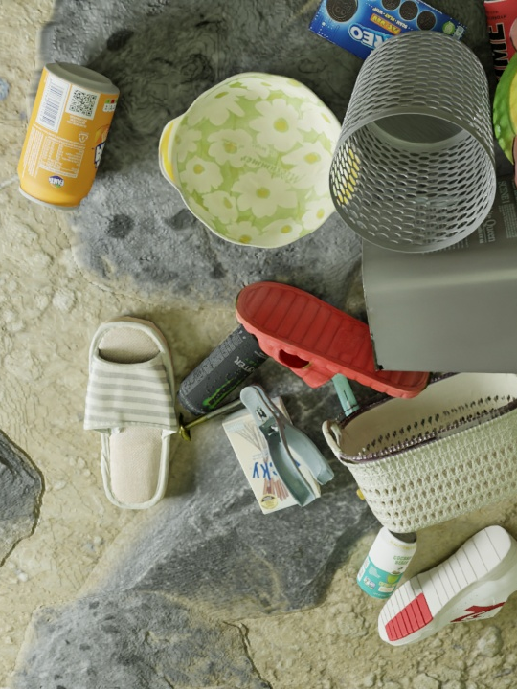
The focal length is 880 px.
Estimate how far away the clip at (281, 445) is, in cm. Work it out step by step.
Edges: (245, 387), (317, 497)
Real span across the line of sight ~ 16.5 cm
Span in pixels = sqrt((317 - 245)**2 + (497 - 387)**2) = 131 px
Depth = focal length * real span / span in pixels = 880 * 16.5 / 131 = 110.8 cm
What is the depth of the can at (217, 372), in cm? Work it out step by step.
Edges: (184, 409), (256, 338)
Real span across the line of sight ~ 12.4 cm
Span in pixels = sqrt((256 - 184)**2 + (409 - 338)**2) = 101 px
Depth = focal length * real span / span in pixels = 880 * 12.4 / 101 = 108.0 cm
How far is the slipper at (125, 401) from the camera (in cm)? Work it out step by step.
Edges: (130, 316), (130, 508)
Real span across the line of sight ~ 24.2 cm
Span in pixels = 508 - 316 = 192 px
Depth = focal length * real span / span in pixels = 880 * 24.2 / 192 = 110.9 cm
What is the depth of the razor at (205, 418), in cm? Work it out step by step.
Edges: (181, 435), (239, 399)
Real span across the line of sight ~ 8.8 cm
Span in pixels = sqrt((239 - 181)**2 + (435 - 399)**2) = 68 px
Depth = focal length * real span / span in pixels = 880 * 8.8 / 68 = 113.9 cm
